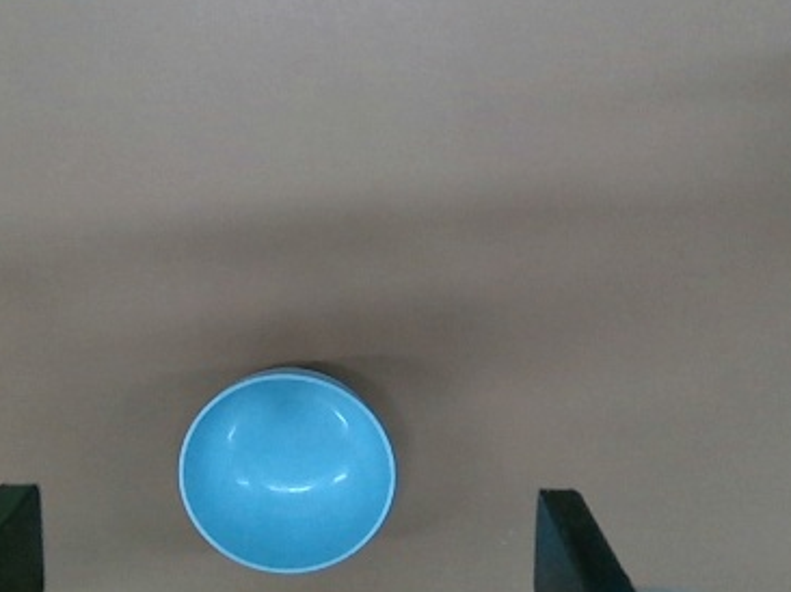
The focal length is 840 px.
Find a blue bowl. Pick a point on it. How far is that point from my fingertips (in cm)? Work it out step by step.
Where the fingertips would meet: at (293, 507), depth ≈ 16.4 cm
Blue bowl: at (288, 467), depth ≈ 56.2 cm
Ahead = object depth - fingertip depth = 56.2 - 16.4 = 39.8 cm
Right of the fingertips ≈ -2.8 cm
Down from the fingertips ≈ 12.4 cm
Distance = √(ahead² + right² + down²) = √(39.8² + (-2.8)² + 12.4²) = 41.8 cm
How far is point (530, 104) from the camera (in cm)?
53.1
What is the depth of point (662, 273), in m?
0.55
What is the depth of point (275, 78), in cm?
52.8
